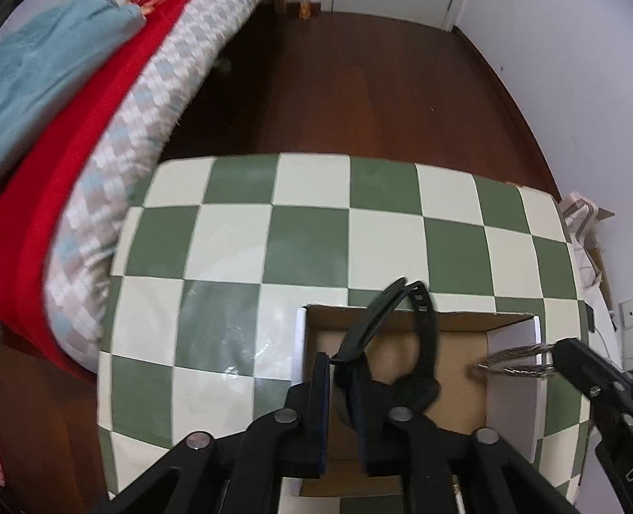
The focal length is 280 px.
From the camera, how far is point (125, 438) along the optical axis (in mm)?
179

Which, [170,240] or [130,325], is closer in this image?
[130,325]

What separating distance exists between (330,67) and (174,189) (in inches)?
43.95

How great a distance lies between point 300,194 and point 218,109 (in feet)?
3.006

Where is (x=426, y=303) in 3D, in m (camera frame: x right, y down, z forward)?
(0.049, 0.020, 0.118)

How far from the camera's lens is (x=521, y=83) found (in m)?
0.876

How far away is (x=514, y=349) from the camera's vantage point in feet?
0.569

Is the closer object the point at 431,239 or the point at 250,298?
the point at 250,298

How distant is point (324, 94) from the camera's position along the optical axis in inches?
38.20

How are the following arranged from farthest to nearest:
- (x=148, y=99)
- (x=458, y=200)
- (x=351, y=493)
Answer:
(x=148, y=99) > (x=458, y=200) > (x=351, y=493)

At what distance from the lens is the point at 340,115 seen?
0.923m

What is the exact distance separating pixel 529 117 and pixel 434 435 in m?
1.412

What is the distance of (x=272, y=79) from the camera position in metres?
1.012

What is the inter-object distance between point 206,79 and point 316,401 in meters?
1.371

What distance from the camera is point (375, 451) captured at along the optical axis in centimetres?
5.9

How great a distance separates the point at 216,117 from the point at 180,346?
956mm

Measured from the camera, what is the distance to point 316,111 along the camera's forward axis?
927 mm

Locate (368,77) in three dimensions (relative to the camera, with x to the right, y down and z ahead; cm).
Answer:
(21.0, -79.0, 103.4)

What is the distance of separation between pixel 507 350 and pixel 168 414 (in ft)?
0.975

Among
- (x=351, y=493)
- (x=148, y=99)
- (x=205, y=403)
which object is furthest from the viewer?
(x=148, y=99)

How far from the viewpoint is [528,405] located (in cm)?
14.3

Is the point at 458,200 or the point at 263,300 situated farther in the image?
the point at 458,200

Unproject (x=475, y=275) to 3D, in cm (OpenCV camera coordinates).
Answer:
(15.5, 1.5, 24.5)
